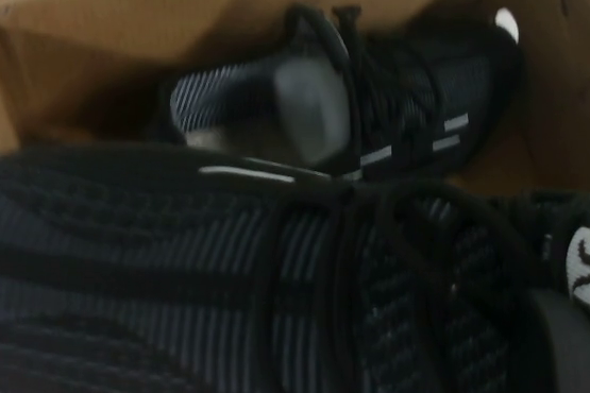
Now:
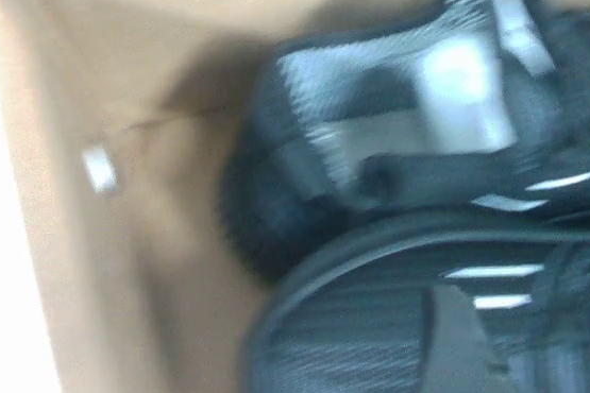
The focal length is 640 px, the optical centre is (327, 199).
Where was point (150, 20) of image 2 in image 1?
[71, 52]
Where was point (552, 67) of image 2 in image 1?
[361, 77]
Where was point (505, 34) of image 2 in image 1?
[330, 56]
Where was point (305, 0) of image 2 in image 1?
[187, 34]
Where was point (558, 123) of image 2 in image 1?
[369, 115]
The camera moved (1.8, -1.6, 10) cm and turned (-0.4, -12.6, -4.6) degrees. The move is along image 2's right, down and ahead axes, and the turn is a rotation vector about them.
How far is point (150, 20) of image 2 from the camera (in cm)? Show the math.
In image 1: (71, 52)
Lens distortion: small
Corrected for the turn = (71, 52) rotated by (0.4, 12.6, 4.6) degrees = (235, 42)
Disparity in x = 235 - 150 = 85 px
Pixels from centre = 235 - 327 = -92 px
Depth = (focal length * move right - pixels from centre * move ahead) / disparity = (640 * 1.8 - (-92) * 10) / 85 = (1152 - (-920)) / 85 = 2072 / 85 = 24.4 cm
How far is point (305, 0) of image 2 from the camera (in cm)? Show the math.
In image 1: (187, 34)
Lens distortion: small
Corrected for the turn = (187, 34) rotated by (0.4, 12.6, 4.6) degrees = (343, 28)
Disparity in x = 343 - 305 = 38 px
Pixels from centre = 343 - 327 = 16 px
Depth = (focal length * move right - pixels from centre * move ahead) / disparity = (640 * 1.8 - 16 * 10) / 38 = (1152 - 160) / 38 = 992 / 38 = 26.1 cm
